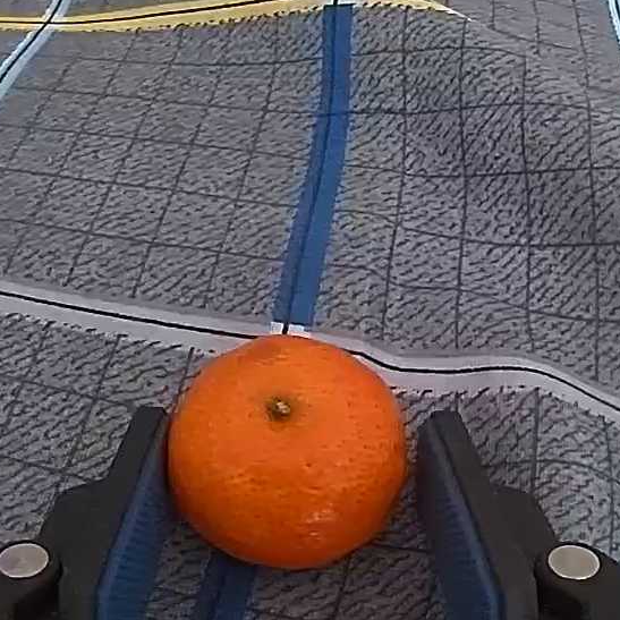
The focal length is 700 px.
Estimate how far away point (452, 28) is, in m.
0.177
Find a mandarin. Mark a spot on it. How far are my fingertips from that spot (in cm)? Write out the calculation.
Where the fingertips would meet: at (299, 438), depth ≈ 12.9 cm
Mandarin: at (288, 451), depth ≈ 9.9 cm
Forward = object depth − fingertip depth = 9.9 − 12.9 = -3.0 cm
Right of the fingertips ≈ -0.2 cm
Down from the fingertips ≈ -0.6 cm
Total distance = √(forward² + right² + down²) = √((-3.0)² + (-0.2)² + (-0.6)²) = 3.1 cm
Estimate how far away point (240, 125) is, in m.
0.188
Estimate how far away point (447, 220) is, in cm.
16.2
